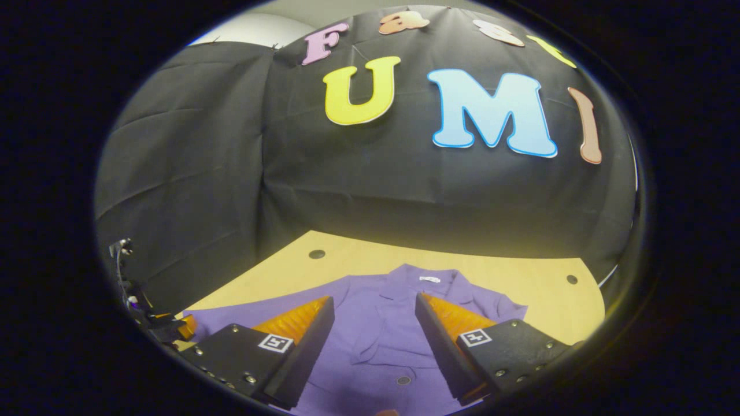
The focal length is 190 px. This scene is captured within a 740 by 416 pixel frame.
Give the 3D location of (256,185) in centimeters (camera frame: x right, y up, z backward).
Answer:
(-58.3, 15.6, -80.7)

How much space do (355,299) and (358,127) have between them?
0.563 m

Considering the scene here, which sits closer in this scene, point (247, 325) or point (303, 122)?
point (247, 325)

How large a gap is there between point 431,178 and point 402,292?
348 mm

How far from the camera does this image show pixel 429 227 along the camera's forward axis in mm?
548

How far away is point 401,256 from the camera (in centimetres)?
54.1

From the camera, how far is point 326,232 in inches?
29.26

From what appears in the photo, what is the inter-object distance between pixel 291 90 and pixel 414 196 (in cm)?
76.9

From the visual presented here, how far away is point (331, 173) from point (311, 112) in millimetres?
301

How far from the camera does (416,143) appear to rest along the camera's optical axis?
489mm

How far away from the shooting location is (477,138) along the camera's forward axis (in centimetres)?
40.1

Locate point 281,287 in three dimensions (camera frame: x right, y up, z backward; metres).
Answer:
(-0.231, -0.218, -0.402)

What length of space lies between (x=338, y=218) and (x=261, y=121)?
0.706m

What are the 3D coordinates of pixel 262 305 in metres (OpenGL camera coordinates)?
(-0.248, -0.241, -0.319)

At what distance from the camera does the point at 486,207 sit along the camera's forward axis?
0.448 metres

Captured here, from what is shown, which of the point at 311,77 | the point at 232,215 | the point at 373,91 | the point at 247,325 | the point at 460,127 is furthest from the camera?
the point at 232,215

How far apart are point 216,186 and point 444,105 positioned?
3.140 ft

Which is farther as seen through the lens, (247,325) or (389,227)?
(389,227)

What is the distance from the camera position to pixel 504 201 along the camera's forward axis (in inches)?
16.40

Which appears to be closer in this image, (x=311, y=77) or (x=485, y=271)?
(x=485, y=271)

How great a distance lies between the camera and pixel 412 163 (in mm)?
513

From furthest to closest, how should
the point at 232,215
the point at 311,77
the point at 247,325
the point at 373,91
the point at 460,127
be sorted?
the point at 232,215 → the point at 311,77 → the point at 373,91 → the point at 460,127 → the point at 247,325

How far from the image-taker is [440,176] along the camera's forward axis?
1.591 feet
